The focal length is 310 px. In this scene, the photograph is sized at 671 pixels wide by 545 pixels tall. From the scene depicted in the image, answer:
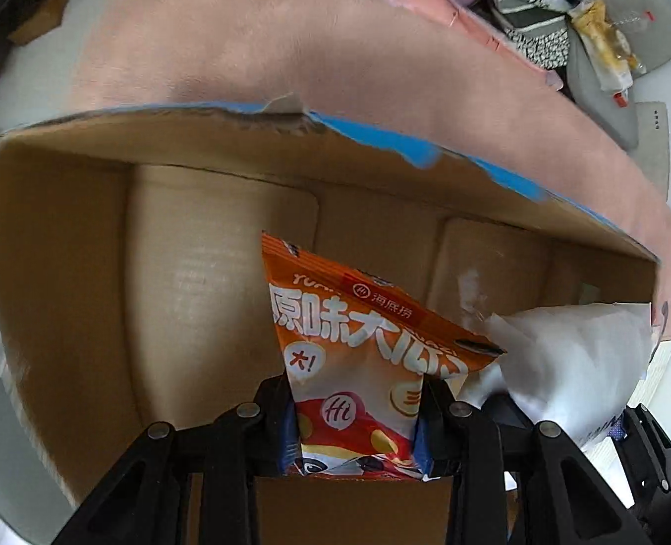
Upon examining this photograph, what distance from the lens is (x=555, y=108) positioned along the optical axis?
188mm

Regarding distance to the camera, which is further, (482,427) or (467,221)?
(467,221)

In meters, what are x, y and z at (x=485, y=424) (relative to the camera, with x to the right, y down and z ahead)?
(0.040, 0.041, 0.067)

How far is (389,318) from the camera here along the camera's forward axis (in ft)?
0.29

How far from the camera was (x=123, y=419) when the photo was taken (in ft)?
0.43

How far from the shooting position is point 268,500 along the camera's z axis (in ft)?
0.64

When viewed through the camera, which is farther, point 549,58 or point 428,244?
point 549,58

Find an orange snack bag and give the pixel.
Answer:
(349, 332)

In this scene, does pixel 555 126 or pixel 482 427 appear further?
pixel 555 126

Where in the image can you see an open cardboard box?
[77,283]

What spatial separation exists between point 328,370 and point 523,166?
0.22 metres

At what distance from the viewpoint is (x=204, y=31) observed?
134 millimetres

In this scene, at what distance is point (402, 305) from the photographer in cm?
9.2

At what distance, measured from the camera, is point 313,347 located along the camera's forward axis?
88mm

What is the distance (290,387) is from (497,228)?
188 millimetres

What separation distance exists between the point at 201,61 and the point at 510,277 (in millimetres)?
270

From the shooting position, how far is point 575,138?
199 millimetres

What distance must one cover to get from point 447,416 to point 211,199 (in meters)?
0.15

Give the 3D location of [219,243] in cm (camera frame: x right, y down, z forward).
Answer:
(-6.7, -1.7, 16.6)
